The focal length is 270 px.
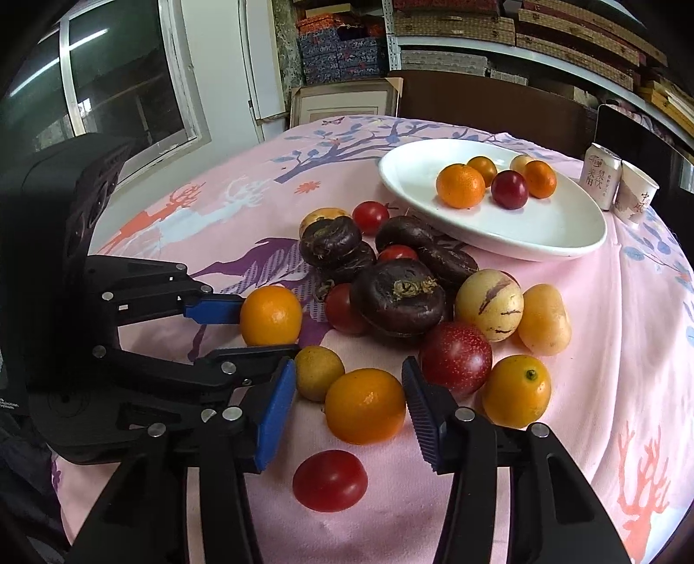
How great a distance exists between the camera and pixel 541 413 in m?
0.091

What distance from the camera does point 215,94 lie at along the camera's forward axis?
0.921 m

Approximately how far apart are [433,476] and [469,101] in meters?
1.236

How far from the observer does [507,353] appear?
136 millimetres

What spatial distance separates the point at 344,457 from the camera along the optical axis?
94mm

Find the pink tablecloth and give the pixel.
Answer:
(599, 347)

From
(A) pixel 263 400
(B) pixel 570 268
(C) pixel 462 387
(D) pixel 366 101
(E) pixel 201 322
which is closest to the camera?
(A) pixel 263 400

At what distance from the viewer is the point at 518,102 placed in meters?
0.689

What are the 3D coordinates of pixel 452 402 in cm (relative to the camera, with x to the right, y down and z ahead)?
(3.6, 3.7, 8.2)

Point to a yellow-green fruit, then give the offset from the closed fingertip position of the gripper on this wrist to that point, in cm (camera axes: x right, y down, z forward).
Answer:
(319, 372), offset (-1.5, 0.0, -0.5)

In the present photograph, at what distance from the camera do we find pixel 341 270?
0.543 ft

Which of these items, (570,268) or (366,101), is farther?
(366,101)

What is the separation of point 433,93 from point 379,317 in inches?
47.97

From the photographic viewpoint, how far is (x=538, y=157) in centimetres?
35.6

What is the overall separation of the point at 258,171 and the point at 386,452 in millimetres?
409

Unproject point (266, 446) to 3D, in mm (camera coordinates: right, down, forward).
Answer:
(-25, 46, 70)

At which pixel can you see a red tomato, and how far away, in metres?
(330, 480), 0.084 metres

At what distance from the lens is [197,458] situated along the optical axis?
0.061 m

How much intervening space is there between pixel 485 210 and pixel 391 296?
178mm

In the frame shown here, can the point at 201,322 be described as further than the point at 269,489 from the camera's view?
Yes

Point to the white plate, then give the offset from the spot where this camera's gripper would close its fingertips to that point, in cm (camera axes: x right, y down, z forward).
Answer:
(542,234), offset (18.4, -9.5, 7.2)
